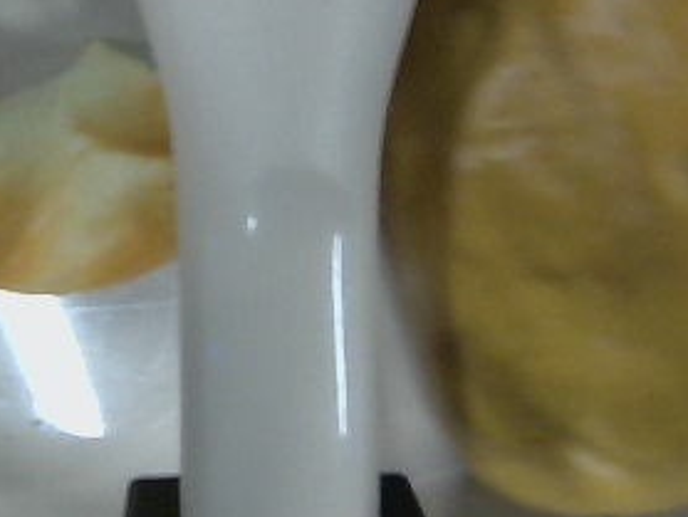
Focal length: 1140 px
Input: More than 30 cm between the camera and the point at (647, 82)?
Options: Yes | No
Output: No
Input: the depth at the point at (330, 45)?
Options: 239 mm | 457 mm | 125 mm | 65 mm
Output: 125 mm
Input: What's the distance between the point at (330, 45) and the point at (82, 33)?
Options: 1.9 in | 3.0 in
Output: 3.0 in
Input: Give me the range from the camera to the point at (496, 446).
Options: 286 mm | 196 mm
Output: 196 mm
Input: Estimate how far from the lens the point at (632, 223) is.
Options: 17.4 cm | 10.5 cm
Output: 17.4 cm
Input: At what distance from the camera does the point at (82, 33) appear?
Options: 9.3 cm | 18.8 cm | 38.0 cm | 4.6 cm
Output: 18.8 cm
